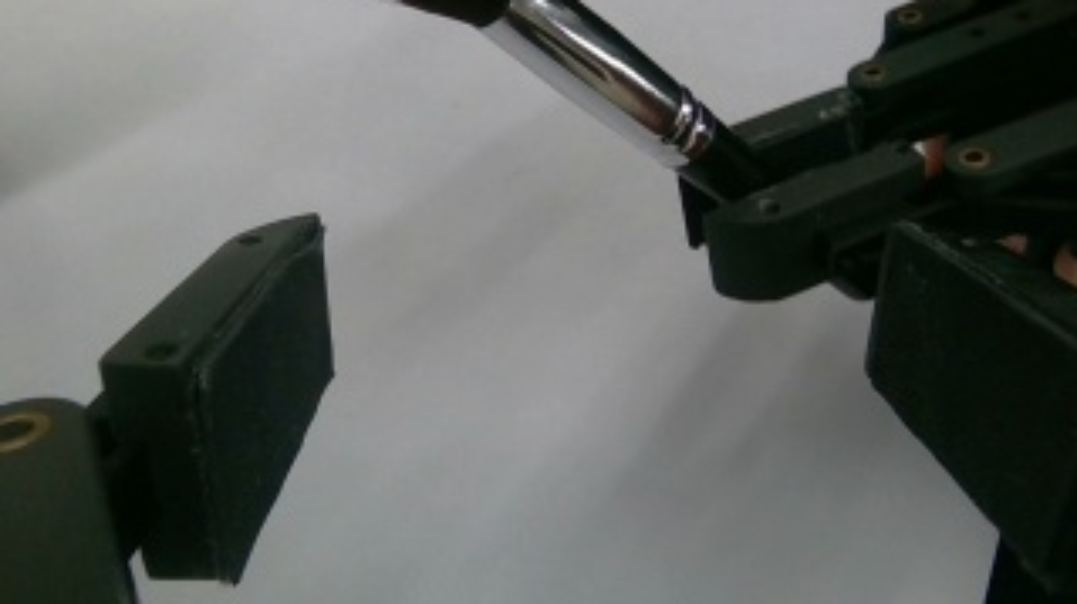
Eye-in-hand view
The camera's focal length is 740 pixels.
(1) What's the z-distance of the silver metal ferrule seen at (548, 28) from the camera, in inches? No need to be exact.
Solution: Approximately 4 inches.
